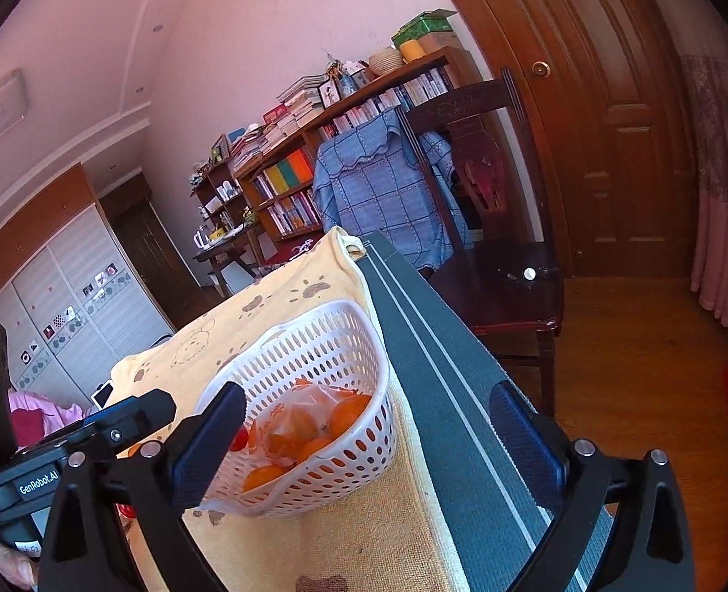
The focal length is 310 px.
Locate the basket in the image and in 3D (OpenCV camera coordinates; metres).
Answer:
(348,332), at (-0.013, 0.030, 0.253)

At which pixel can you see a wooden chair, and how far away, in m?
(507, 272), 0.782 m

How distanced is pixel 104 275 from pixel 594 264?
14.283ft

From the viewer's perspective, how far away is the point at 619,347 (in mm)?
800

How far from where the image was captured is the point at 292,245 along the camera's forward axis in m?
1.805

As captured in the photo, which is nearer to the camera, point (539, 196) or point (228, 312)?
point (228, 312)

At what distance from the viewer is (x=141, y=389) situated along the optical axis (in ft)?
1.530

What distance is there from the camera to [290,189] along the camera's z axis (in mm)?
1671

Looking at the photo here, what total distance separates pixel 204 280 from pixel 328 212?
13.907 ft

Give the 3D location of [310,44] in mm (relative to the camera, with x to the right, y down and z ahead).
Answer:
(-276, -1307, 1170)

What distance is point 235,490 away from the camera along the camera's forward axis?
0.175 metres

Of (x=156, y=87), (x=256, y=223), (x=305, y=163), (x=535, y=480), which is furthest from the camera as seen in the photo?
(x=156, y=87)

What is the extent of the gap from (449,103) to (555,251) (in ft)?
1.767

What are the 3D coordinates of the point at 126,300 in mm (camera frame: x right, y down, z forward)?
(-2807, 39, 2802)

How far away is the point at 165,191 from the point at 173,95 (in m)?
1.878

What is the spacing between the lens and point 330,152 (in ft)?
3.693

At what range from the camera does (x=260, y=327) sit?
434mm

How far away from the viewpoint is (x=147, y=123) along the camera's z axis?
9.084 feet

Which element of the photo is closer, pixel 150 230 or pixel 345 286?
pixel 345 286
